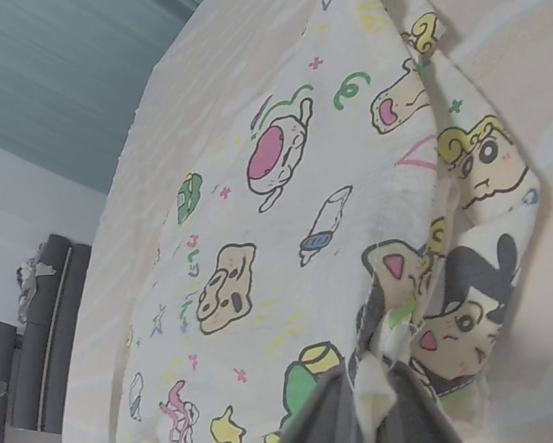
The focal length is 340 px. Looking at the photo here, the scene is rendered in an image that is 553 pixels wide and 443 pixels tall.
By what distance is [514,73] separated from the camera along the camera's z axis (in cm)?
11.3

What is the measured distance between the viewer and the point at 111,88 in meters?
1.77

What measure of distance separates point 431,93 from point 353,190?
0.06 meters

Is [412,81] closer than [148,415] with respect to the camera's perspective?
Yes

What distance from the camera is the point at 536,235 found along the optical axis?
0.296 ft

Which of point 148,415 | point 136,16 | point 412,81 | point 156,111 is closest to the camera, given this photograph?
point 412,81

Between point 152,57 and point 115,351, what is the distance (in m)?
1.61

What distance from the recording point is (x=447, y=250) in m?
0.10

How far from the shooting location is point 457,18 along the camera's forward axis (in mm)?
147

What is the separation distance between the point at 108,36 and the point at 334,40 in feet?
5.90

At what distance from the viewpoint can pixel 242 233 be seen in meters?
0.18

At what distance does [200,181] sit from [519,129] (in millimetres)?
237

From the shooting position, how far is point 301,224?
153 mm

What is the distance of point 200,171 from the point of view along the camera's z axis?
29.2cm

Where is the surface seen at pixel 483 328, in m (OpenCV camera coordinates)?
(0.060, 0.033, 0.086)

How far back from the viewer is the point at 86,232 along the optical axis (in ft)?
7.67

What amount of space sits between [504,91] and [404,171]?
65 mm

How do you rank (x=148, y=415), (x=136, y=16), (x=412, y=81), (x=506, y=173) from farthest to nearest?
(x=136, y=16)
(x=148, y=415)
(x=412, y=81)
(x=506, y=173)

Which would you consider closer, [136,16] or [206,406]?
[206,406]

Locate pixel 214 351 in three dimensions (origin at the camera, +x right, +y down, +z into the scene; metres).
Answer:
(-0.030, 0.058, 0.153)

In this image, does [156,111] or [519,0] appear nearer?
[519,0]

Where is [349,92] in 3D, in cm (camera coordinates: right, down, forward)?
(3.4, -6.3, 15.6)

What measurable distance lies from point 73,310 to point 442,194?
2463 millimetres
